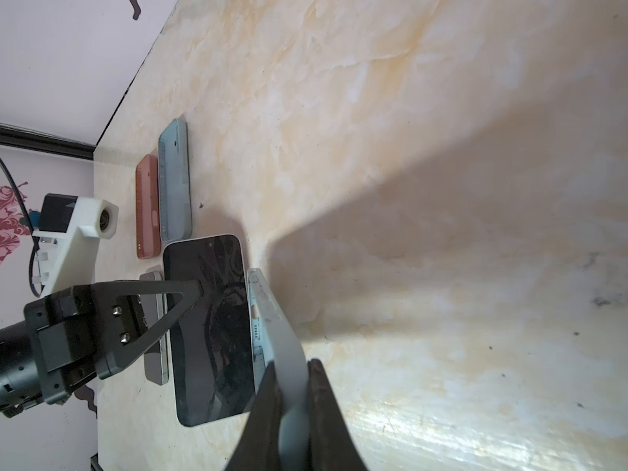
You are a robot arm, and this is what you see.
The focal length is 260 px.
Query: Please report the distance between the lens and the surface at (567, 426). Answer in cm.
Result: About 12.1 centimeters
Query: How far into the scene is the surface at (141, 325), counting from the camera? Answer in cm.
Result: About 21.8 centimeters
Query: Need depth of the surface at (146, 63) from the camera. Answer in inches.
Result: About 16.7 inches
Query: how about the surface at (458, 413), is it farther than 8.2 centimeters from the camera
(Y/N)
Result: Y
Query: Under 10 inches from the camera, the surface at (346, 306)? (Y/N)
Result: Y
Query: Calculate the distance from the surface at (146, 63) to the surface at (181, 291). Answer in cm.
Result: About 42.0 centimeters
